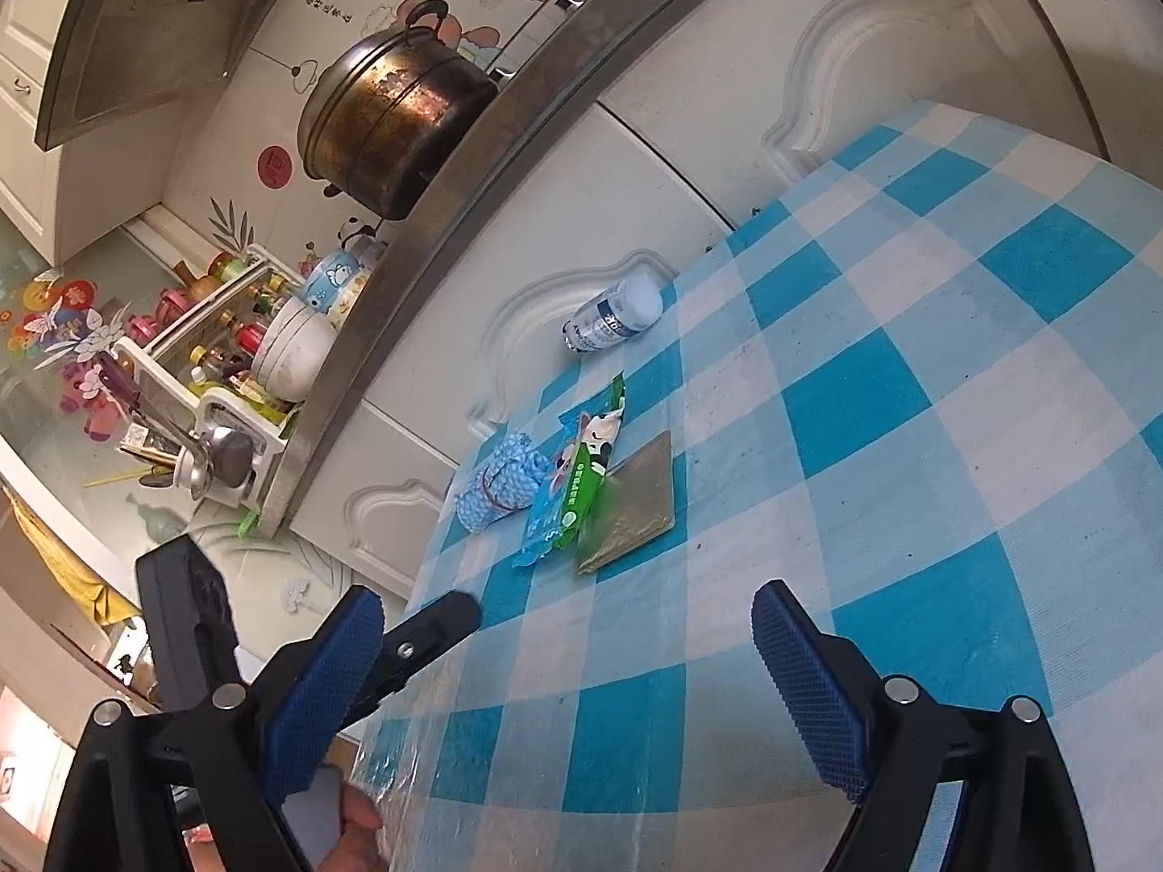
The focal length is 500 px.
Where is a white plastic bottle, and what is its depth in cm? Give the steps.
Location: (625, 308)
Opposite edges: (598, 294), (627, 338)
Size in pixels = sqrt((627 - 598)^2 + (338 - 294)^2) = 53 px
True size ≈ 4.0 cm
Depth = focal length * true size / size in pixels = 500 * 4.0 / 53 = 37.7 cm
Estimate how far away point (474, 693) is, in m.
0.257
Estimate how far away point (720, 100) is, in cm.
29.4
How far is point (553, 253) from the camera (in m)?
0.406
